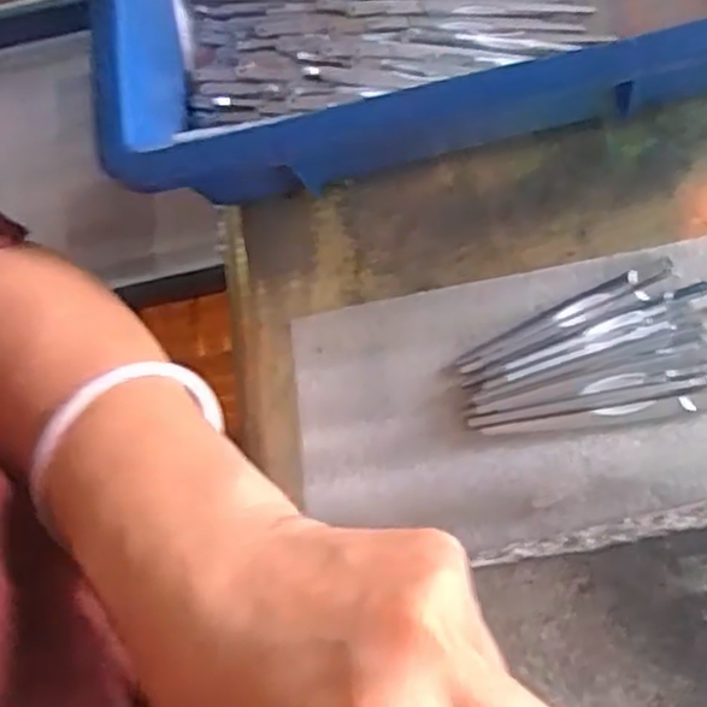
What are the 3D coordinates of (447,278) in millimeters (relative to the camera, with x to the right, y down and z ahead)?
(43, -34, 372)

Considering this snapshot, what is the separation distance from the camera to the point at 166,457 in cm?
27.7

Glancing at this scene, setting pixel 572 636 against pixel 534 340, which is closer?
pixel 572 636

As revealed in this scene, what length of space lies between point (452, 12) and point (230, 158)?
13.6 cm

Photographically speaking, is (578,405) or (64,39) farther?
(64,39)

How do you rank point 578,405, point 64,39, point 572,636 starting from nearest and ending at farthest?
point 572,636
point 578,405
point 64,39

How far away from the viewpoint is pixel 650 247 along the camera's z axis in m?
0.349

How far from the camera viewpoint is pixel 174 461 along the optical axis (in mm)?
275

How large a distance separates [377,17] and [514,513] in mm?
232

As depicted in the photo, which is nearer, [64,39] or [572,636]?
[572,636]

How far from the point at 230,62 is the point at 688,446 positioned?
0.896ft

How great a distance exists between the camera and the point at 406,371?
367 mm

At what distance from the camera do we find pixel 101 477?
27.3 centimetres

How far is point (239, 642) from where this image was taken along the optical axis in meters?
0.221

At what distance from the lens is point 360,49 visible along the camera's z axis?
1.223 feet

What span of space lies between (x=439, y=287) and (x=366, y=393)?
56mm

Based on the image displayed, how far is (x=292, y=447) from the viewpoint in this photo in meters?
0.372

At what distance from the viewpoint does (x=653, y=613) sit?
27.2 centimetres

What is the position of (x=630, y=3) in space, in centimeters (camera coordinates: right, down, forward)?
(13.5, -17.2, 37.0)

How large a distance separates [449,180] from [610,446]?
0.143m

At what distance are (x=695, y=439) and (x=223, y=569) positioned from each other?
0.633 feet

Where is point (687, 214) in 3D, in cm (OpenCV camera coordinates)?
(15.0, -6.1, 34.8)

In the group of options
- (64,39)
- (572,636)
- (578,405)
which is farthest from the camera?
(64,39)
